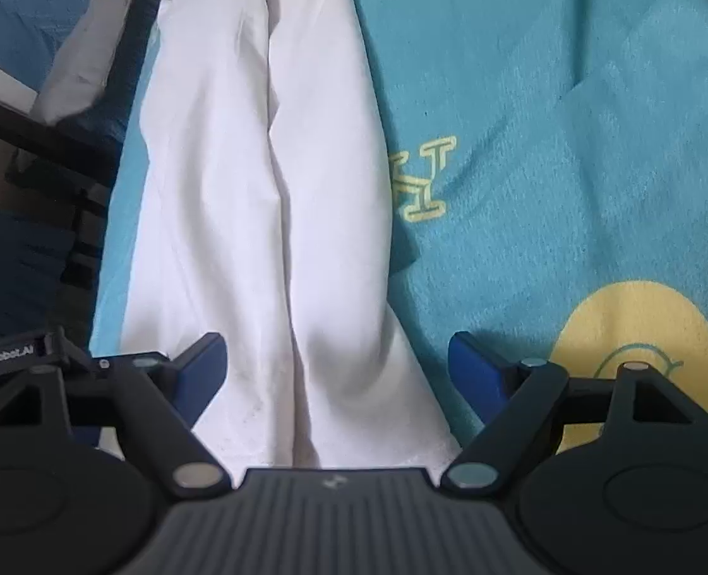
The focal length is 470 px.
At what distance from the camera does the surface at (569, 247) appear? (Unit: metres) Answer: 0.155 m
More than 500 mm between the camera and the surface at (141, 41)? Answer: yes
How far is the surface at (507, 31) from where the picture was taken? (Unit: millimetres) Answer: 193 mm
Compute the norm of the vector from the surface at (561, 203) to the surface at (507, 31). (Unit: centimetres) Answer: 9.8 cm
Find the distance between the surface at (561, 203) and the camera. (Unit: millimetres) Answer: 160 mm
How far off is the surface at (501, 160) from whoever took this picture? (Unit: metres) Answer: 0.177 m
